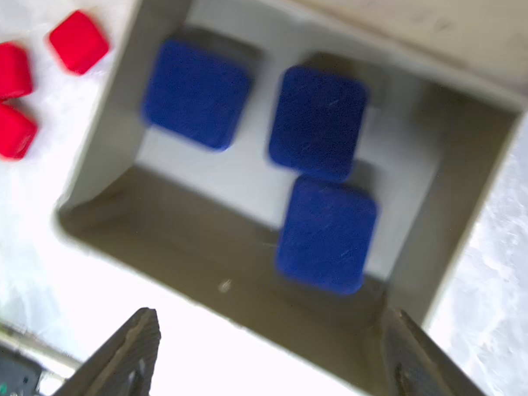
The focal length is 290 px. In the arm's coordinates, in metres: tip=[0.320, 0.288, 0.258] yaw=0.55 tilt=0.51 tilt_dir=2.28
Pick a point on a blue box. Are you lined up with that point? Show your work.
Blue box: at (332, 214)
Going straight down, the gripper lands at: (277, 252)
Offset right in the picture ≈ 0.032 m
Offset up in the picture ≈ 0.022 m
Picture right, in the arm's axes = (cos(yaw), sin(yaw)) = (cos(0.55), sin(0.55)) = (0.853, 0.523)
Picture up, in the arm's axes = (-sin(yaw), cos(yaw)) = (-0.523, 0.853)
Move = offset right × picture right + offset up × picture up = 0.032 × (0.853, 0.523) + 0.022 × (-0.523, 0.853) = (0.016, 0.036) m
Target = tip + move = (0.320, 0.288) + (0.016, 0.036) = (0.336, 0.324) m
Length of the move = √(0.016² + 0.036²) = 0.039 m
Lined up (within 0.02 m)? 0.039 ≥ 0.02, so no
